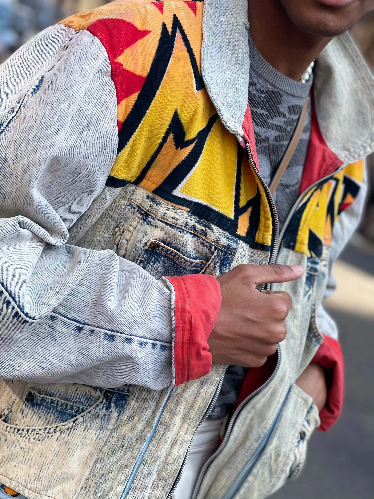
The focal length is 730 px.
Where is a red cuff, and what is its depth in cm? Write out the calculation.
Position in the image: (194, 324)
Opposite edges: (189, 380), (198, 274)
Apparent span = sqrt((198 - 189)^2 + (380 - 274)^2) = 106 px
True span: about 12.7 cm
Distance = focal length * true span / apparent span = 730 * 12.7 / 106 = 87.5 cm
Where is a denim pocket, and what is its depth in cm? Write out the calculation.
Position in the image: (170, 244)
Opposite edges: (115, 228), (232, 260)
Apparent span = sqrt((232 - 115)^2 + (260 - 228)^2) = 121 px
True span: about 15.2 cm
Distance = focal length * true span / apparent span = 730 * 15.2 / 121 = 91.7 cm
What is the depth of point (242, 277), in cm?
89.9
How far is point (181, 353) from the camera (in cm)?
85.9
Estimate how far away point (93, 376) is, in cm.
87.1
